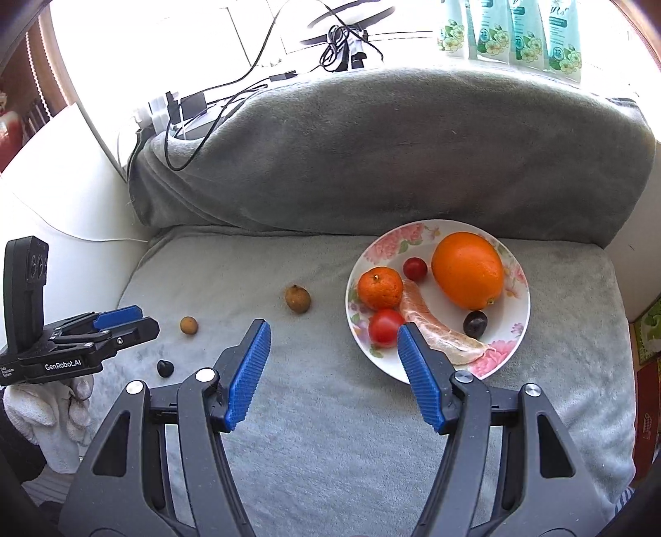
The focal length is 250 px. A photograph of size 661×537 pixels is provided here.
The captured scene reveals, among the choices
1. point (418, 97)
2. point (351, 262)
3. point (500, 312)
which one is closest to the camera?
point (418, 97)

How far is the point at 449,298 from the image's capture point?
21.3cm

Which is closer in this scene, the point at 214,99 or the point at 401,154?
the point at 401,154

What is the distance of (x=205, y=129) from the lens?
0.261 m

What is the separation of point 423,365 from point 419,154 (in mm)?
200

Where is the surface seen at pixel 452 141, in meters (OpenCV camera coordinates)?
(0.109, -0.107, 0.194)

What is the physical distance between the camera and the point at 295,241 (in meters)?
0.349

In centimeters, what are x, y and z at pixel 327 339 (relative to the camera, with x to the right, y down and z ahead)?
(-0.4, 8.0, 24.8)

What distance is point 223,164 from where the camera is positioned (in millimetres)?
264

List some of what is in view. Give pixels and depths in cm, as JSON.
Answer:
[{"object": "dark fruit", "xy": [165, 368], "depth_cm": 25.3}, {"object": "mandarin", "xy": [380, 288], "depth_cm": 21.0}, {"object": "peeled segment", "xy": [442, 330], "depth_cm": 19.4}, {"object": "floral plate", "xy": [516, 330], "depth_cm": 17.1}, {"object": "tall grey blanket-covered bolster", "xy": [393, 152], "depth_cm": 22.3}, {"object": "brown longan", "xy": [298, 299], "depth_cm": 26.4}]

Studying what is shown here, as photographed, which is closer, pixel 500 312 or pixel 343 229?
pixel 500 312

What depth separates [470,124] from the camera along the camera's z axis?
0.174m

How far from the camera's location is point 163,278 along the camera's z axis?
386 mm

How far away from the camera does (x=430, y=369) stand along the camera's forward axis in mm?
78

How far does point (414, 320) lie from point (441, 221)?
0.410 ft

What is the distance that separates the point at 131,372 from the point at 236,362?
357 mm

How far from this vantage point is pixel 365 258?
0.859 feet

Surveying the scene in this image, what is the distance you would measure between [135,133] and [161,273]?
0.908ft
